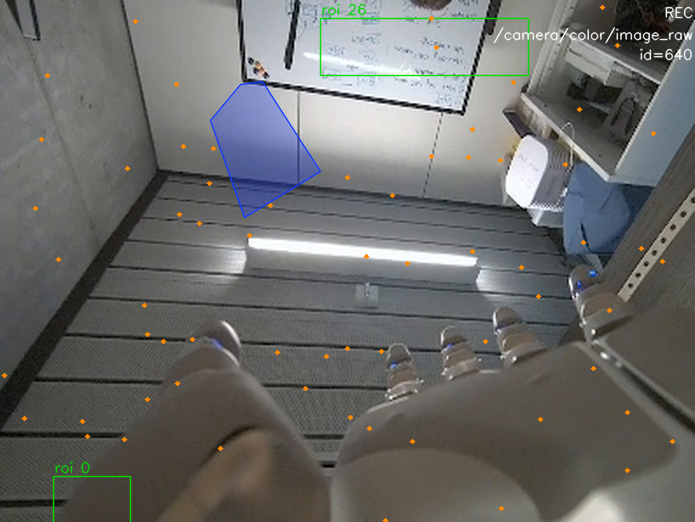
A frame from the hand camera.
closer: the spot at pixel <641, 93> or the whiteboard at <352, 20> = The spot at pixel <641, 93>.
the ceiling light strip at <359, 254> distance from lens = 2.06 m.
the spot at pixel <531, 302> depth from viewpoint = 2.11 m.
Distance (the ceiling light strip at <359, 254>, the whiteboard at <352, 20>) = 1.05 m.
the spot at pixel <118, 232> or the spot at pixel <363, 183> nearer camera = The spot at pixel <118, 232>.
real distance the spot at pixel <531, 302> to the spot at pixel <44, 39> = 2.46 m.
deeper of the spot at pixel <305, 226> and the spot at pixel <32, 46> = The spot at pixel <305, 226>.
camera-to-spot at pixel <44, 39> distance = 1.63 m.
